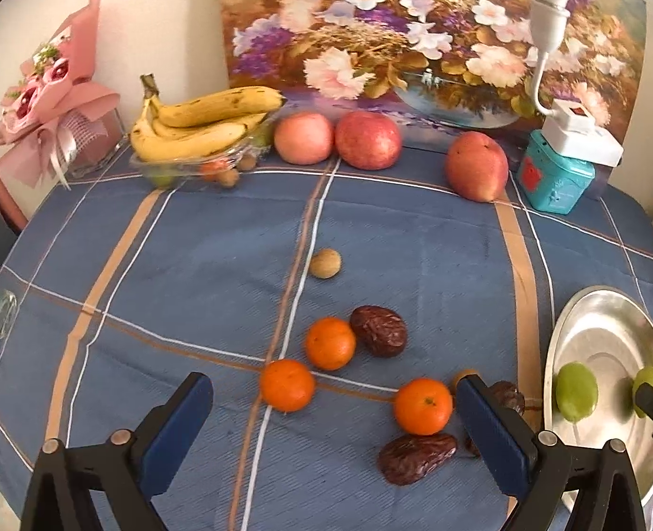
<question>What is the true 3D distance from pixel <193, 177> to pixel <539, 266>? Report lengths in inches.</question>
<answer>around 15.6 inches</answer>
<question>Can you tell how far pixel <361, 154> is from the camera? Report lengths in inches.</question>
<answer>around 12.1 inches</answer>
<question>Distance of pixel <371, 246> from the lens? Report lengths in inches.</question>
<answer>around 10.3 inches</answer>
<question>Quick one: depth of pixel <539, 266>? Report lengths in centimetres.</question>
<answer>around 23.5 centimetres</answer>
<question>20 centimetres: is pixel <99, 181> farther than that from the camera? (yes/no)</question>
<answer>yes</answer>
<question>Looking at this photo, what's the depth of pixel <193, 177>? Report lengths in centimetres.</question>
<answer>around 31.8 centimetres</answer>
